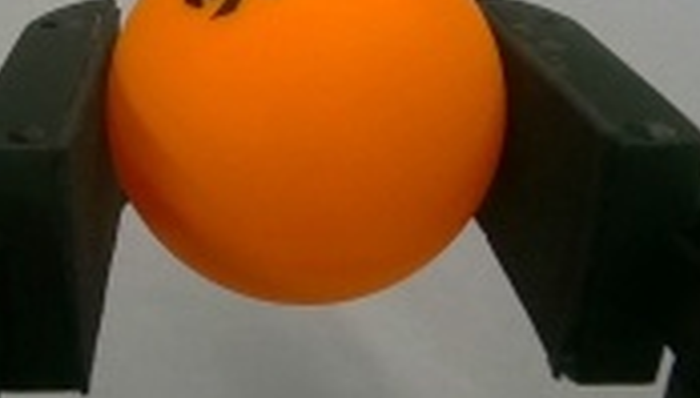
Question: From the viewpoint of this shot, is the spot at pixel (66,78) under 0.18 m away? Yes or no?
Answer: yes

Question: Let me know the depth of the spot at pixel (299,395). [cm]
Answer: roughly 16.1 cm

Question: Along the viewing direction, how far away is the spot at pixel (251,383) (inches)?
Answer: roughly 6.4 in

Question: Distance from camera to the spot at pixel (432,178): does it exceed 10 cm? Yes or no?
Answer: no

